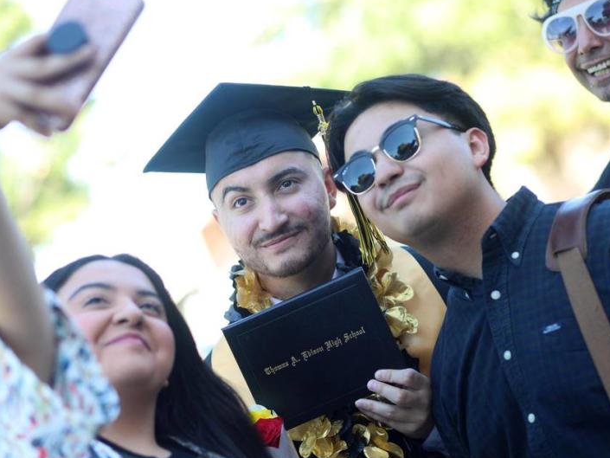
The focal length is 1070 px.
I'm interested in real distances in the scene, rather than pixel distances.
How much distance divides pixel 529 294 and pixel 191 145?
1.71m

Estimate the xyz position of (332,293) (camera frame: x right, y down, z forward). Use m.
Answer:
(0.09, 0.20, 3.40)

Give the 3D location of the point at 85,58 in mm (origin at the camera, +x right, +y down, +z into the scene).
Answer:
(-389, -302, 1914)

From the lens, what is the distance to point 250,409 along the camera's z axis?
347 cm

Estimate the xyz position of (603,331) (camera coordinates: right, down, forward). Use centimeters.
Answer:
(74, 25, 263)

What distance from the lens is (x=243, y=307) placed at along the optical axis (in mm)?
3847

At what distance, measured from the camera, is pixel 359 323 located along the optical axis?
3.41m

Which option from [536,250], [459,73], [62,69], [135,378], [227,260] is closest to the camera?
[62,69]

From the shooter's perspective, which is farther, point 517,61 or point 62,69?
point 517,61

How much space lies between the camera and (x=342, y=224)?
4017 millimetres

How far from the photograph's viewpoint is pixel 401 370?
3.35 metres

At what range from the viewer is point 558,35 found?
13.1 ft

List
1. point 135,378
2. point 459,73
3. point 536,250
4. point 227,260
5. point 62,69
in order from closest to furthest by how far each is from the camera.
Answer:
1. point 62,69
2. point 135,378
3. point 536,250
4. point 227,260
5. point 459,73

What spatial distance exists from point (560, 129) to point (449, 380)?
53.8 feet

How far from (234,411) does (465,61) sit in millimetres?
18166

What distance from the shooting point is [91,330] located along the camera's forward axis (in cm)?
231

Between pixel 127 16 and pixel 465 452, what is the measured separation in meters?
1.75

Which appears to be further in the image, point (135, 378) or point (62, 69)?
point (135, 378)

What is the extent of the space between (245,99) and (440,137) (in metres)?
1.12

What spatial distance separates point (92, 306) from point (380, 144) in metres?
1.08

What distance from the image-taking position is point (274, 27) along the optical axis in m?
20.1

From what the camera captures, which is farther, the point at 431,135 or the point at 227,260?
the point at 227,260

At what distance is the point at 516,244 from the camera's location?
9.65 feet
